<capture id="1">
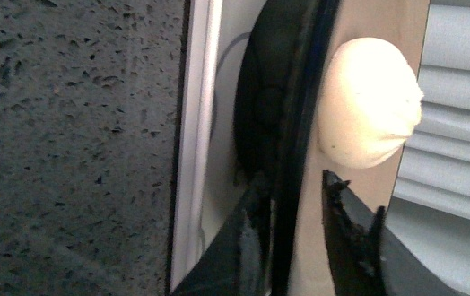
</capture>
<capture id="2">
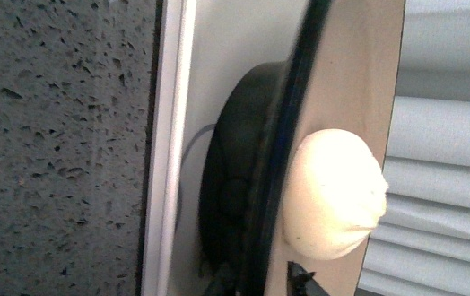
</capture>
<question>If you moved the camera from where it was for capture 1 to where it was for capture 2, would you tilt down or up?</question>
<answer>Up</answer>
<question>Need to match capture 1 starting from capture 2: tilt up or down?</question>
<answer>Down</answer>
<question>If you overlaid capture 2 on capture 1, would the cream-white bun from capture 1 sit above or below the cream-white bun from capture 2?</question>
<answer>Above</answer>
